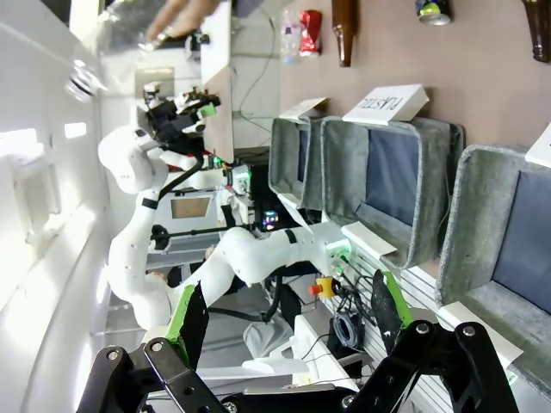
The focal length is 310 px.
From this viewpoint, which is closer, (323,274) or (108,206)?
(323,274)

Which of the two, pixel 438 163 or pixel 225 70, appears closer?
pixel 438 163

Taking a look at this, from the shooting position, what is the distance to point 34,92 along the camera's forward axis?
2.231 meters

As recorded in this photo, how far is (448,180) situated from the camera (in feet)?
1.347

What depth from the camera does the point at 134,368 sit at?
9.0cm

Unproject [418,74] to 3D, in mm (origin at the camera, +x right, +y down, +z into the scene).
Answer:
(245, -235, 463)

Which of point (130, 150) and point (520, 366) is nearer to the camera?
point (520, 366)

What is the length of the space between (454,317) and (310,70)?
2.395 feet

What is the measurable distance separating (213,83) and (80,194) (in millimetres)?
2686

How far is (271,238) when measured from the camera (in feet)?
3.177

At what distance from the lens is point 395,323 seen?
0.356ft

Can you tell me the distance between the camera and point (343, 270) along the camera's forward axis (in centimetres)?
98.5

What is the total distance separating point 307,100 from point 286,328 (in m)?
2.276

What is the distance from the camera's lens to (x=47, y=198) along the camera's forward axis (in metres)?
2.536

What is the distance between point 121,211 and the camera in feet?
17.722

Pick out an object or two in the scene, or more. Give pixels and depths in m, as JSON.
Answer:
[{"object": "CAN basket", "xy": [478, 216], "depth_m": 0.357}]

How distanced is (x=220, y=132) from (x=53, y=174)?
6.716ft

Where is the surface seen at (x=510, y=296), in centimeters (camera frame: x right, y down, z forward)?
(32.2, 11.5, 33.3)
